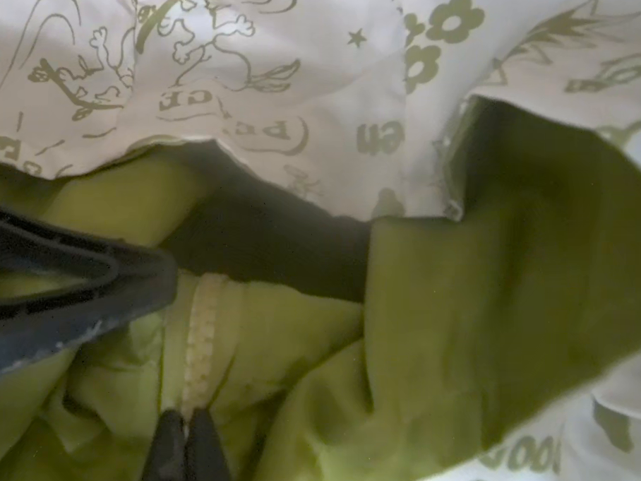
<question>For this photo, is the spot at x=145, y=431 or the spot at x=208, y=472 closer to the camera? Tell me briefly.</question>
<answer>Going with the spot at x=208, y=472.</answer>
<question>Point to the zipper, then give the depth in inches.</question>
<answer>x=198, y=332, 4.5 inches</answer>
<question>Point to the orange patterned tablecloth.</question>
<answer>The camera can't see the orange patterned tablecloth from here.</answer>
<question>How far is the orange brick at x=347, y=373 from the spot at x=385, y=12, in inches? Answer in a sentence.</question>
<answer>No orange brick in view, so I can't say.</answer>
